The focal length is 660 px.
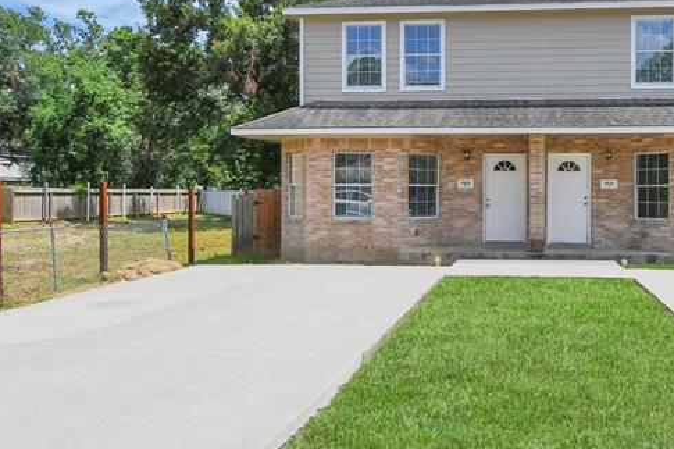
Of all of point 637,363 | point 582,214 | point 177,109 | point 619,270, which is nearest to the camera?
point 637,363

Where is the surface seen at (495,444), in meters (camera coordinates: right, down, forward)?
(0.99, 1.36, 4.05)

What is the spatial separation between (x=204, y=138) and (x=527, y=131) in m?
28.0

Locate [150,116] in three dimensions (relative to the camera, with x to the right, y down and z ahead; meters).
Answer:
(-10.08, -6.22, 40.33)

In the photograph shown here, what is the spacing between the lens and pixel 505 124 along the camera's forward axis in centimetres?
1345

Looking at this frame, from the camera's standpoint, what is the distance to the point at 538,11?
14.8 metres

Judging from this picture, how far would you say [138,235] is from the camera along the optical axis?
24019 mm

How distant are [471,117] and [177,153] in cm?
3259

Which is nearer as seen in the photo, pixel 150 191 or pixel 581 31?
pixel 581 31

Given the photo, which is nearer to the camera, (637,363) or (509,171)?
(637,363)

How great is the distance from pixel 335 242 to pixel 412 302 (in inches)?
249

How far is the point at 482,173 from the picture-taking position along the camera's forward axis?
14.7 metres

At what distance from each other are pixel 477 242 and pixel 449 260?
84 centimetres

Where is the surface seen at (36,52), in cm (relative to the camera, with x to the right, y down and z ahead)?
(-2520, -1517, 6397)

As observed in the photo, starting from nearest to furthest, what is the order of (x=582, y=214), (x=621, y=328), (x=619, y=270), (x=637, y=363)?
(x=637, y=363)
(x=621, y=328)
(x=619, y=270)
(x=582, y=214)

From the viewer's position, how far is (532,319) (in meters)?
7.59

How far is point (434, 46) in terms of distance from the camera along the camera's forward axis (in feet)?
52.0

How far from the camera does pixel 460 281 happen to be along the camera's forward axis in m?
10.9

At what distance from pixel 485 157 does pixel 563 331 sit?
8.31 metres

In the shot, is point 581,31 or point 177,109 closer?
point 581,31

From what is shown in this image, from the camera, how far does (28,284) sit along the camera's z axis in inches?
517

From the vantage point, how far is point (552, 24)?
587 inches

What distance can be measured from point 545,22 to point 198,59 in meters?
17.4
